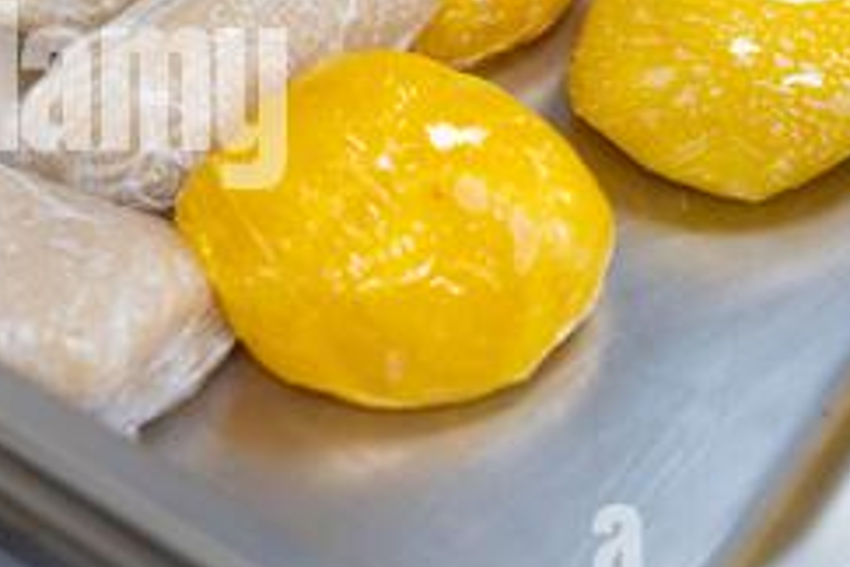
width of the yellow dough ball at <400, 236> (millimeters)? 100 mm
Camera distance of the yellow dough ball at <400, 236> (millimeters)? 511 mm
